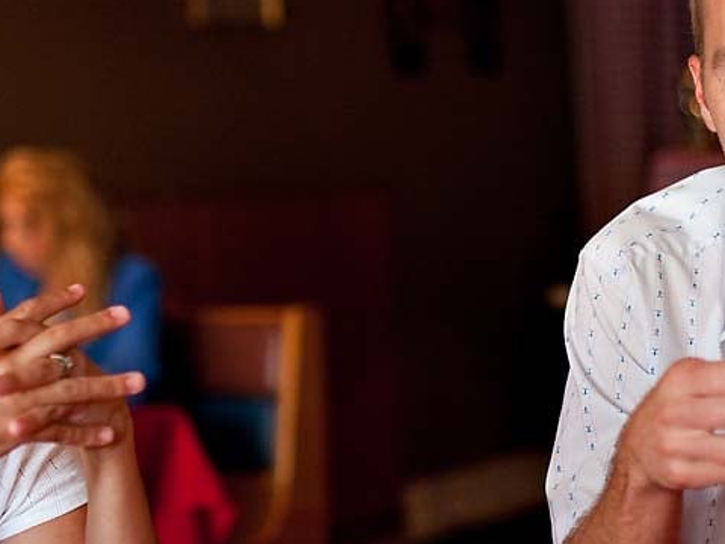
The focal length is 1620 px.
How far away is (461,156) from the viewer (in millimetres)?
5721

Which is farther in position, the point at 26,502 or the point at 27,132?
the point at 27,132

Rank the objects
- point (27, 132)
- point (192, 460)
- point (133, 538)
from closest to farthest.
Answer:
point (133, 538), point (192, 460), point (27, 132)

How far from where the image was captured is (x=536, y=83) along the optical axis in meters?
6.00

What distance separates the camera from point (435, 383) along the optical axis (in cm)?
566

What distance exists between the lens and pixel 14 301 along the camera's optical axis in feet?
11.8

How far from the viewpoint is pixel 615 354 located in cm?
138

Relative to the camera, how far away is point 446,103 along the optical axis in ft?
18.5

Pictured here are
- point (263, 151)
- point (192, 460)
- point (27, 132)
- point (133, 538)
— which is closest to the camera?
point (133, 538)

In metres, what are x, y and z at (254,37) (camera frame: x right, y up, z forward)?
(-0.33, 0.72, 4.95)

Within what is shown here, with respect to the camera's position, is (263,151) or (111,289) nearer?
(111,289)

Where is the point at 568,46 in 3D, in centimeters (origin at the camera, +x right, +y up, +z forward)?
(77, 84, 608)

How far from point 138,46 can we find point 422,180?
136cm

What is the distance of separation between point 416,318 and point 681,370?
4527 mm

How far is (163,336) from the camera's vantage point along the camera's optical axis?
4.04m

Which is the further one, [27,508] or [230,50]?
[230,50]

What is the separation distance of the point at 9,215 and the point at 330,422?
5.06ft

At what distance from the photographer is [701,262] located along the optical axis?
1.39 m

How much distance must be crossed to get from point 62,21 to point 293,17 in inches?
38.0

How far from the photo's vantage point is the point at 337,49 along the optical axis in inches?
206

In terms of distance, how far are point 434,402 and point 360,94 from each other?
1112mm

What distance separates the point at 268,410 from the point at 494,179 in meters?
2.18

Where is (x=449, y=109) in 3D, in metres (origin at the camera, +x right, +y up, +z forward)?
(0.30, 0.57, 5.66)
